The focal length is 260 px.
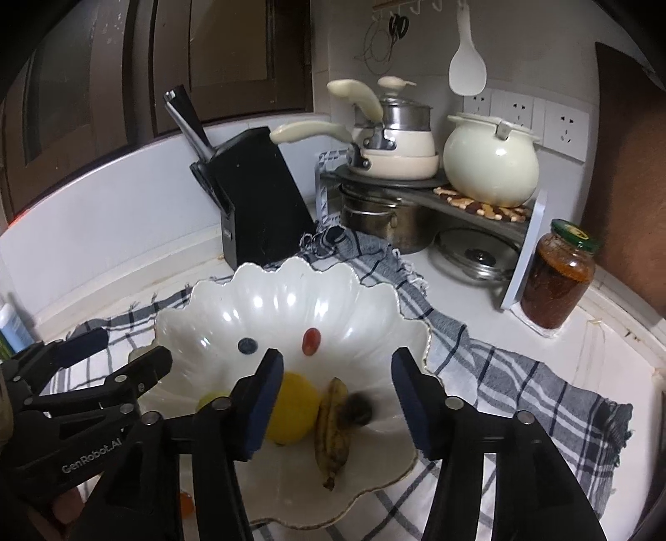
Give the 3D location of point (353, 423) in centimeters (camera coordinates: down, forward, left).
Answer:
(11.9, 20.0, -1.5)

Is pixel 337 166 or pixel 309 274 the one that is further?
pixel 337 166

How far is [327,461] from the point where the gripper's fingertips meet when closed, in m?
0.10

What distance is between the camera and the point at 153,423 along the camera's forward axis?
0.06 metres

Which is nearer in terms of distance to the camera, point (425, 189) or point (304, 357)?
point (304, 357)

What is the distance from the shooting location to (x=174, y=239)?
0.41 meters

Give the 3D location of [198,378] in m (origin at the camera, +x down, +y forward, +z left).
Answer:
(0.101, 0.237, 0.150)

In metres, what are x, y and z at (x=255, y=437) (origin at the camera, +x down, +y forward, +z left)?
(0.049, 0.070, 0.026)

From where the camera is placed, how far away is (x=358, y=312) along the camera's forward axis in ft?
0.93

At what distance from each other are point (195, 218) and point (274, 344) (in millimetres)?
307

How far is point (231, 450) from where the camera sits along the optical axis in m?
0.06

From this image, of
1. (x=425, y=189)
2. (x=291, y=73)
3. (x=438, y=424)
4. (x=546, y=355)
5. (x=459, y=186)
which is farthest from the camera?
(x=291, y=73)

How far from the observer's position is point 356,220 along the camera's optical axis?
1.447ft

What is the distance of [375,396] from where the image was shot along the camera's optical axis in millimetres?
223

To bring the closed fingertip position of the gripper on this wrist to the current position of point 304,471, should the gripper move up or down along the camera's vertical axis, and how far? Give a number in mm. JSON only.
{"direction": "down", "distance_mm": 114}

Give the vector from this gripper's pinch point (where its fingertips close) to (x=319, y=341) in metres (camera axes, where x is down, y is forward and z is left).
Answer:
(0.024, 0.146, 0.020)

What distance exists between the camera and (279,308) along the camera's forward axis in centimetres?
30.8

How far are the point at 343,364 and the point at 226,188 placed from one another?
0.925 feet

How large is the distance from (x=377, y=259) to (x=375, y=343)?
0.18 meters

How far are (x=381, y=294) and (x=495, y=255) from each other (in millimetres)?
280

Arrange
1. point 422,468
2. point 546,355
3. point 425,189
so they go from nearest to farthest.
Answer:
point 422,468 < point 546,355 < point 425,189

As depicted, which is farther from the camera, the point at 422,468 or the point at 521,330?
the point at 521,330

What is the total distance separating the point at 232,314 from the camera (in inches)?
11.64

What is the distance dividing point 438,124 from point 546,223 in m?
0.31

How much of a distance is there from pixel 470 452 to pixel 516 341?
1.024 ft

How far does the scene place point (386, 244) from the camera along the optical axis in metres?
0.42

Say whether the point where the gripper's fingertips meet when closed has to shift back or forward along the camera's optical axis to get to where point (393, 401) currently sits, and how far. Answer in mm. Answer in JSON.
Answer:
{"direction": "forward", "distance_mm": 76}
